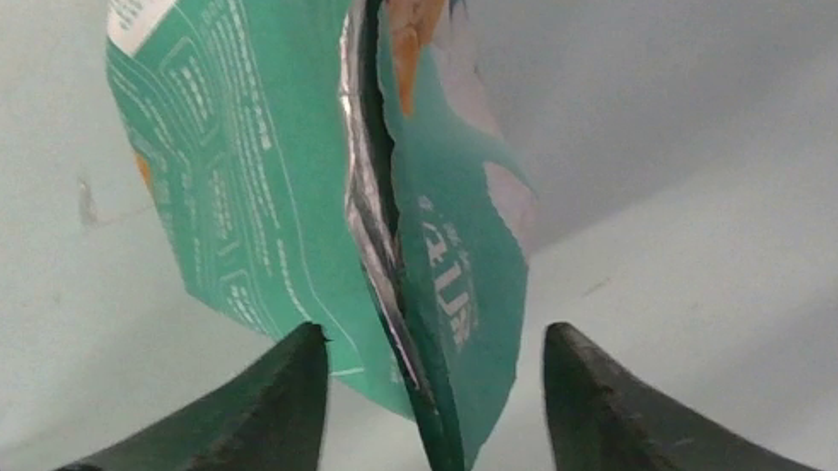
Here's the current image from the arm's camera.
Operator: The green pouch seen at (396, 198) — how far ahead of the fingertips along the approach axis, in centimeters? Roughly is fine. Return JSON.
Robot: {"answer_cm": 3}
